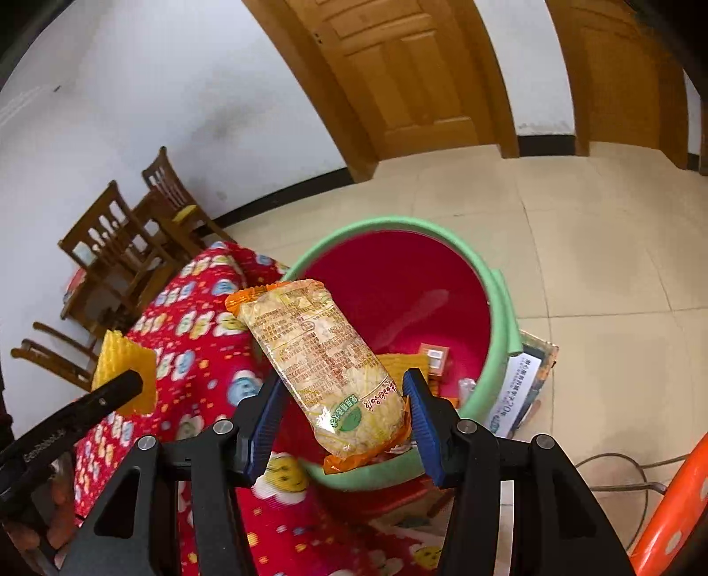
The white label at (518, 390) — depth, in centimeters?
32.3cm from the camera.
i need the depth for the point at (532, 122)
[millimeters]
The point at (532, 122) sits about 884mm away.
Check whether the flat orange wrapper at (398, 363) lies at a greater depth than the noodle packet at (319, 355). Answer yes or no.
Yes.
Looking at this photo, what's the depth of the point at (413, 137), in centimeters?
139.2cm.
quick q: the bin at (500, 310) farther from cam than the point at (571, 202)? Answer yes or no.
No.
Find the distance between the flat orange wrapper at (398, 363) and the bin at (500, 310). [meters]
About 0.196m apart.
